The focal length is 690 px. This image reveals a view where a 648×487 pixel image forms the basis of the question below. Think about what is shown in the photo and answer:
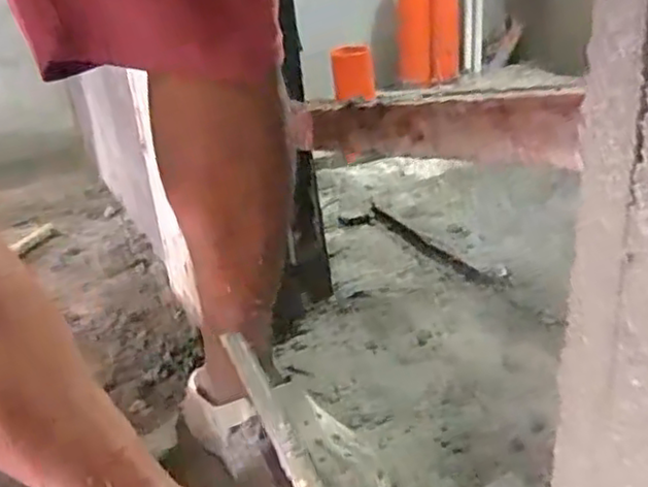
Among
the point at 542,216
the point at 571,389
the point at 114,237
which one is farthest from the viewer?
the point at 114,237

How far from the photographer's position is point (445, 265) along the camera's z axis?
39.63 inches

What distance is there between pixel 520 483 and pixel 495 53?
1792 millimetres

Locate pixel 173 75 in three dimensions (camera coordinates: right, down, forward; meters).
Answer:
(-0.112, -0.125, 0.511)

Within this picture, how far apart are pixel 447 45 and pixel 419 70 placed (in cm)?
12.4

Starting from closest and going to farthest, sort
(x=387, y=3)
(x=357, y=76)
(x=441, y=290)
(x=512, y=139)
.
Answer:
1. (x=512, y=139)
2. (x=441, y=290)
3. (x=357, y=76)
4. (x=387, y=3)

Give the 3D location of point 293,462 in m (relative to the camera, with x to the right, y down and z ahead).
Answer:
(-0.017, 0.120, 0.377)

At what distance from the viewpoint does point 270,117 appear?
523 mm

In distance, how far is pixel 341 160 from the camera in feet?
4.988

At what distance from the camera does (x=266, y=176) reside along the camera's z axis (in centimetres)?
55.3

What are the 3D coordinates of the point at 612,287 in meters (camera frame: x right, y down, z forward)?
(0.095, 0.014, 0.225)

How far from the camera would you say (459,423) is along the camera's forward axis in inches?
27.42

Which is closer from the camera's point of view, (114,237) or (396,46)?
(114,237)

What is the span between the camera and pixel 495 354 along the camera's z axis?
0.807 metres

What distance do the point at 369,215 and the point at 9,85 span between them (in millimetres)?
906

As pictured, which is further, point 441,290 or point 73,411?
point 441,290

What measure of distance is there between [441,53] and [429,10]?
0.414 ft

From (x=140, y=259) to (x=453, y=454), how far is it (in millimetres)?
650

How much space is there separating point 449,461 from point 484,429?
0.059 meters

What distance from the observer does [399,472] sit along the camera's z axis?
648 mm

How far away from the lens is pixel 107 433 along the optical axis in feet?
1.184

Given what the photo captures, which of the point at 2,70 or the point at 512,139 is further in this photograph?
the point at 2,70

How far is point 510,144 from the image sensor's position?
42.1 centimetres
